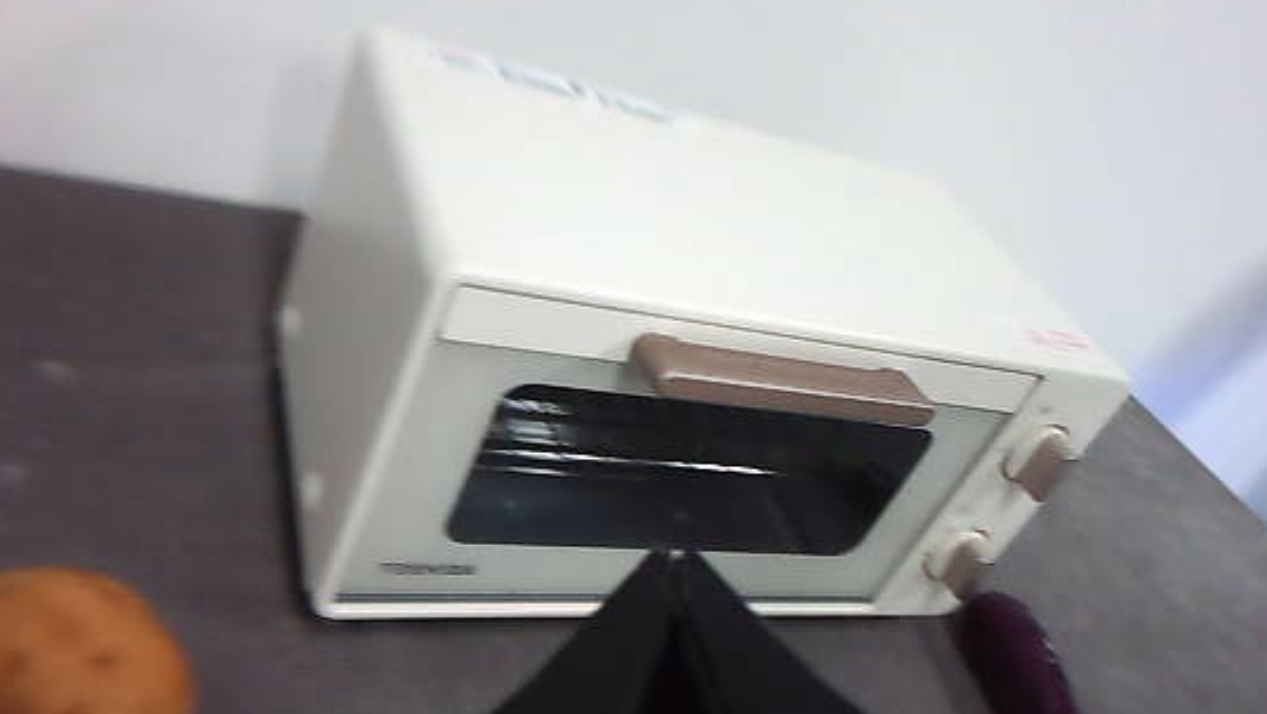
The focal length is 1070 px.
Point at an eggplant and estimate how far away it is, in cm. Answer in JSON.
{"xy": [1032, 686], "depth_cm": 58.4}
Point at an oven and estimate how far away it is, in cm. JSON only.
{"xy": [679, 371], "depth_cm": 38.4}
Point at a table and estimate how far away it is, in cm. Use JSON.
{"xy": [67, 371], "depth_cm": 53.0}
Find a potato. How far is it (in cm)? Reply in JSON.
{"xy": [64, 677], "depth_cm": 35.1}
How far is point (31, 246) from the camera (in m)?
0.594
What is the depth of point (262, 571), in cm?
48.0
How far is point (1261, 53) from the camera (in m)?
1.018
